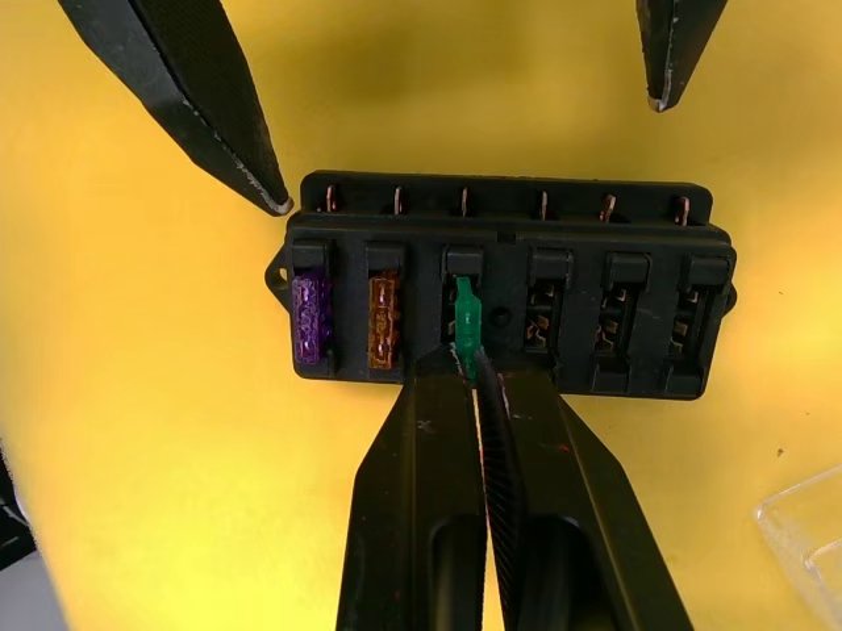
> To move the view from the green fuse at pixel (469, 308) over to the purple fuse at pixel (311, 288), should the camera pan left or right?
left
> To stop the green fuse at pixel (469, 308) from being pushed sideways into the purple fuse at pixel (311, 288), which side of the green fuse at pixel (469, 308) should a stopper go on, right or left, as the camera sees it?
left
